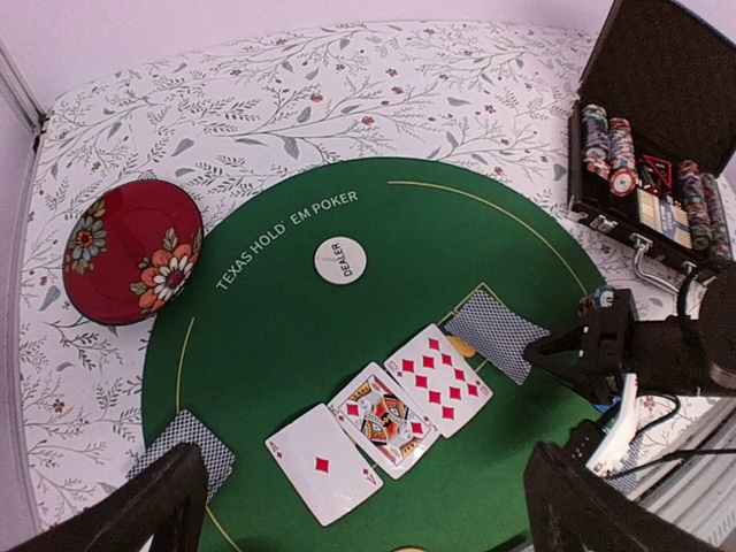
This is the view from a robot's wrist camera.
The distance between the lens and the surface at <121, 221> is 14 inches.
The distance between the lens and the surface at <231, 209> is 15 inches.
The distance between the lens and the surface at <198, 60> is 19 inches.
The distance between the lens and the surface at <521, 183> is 17 inches.
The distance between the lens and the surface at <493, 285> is 14 inches.
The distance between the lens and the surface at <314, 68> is 19 inches.
